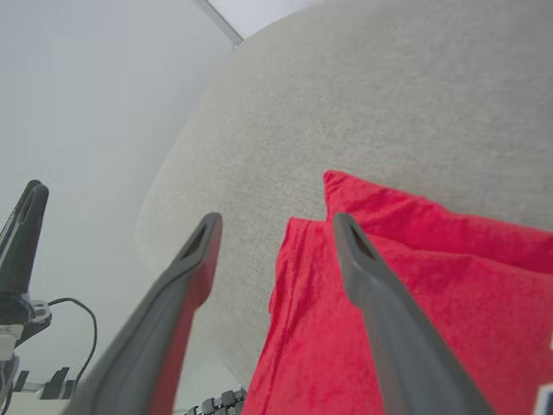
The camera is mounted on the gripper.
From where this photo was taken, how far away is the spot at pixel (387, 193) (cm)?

Roughly 16.8 centimeters.

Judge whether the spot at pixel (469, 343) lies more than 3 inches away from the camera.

yes

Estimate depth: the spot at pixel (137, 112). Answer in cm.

80.5 centimeters from the camera.

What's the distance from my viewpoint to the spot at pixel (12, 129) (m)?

It's roughly 0.646 meters from the lens.

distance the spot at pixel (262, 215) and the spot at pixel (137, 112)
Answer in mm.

I get 707 millimeters.

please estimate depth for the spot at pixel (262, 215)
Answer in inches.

Estimated at 11.4 inches.

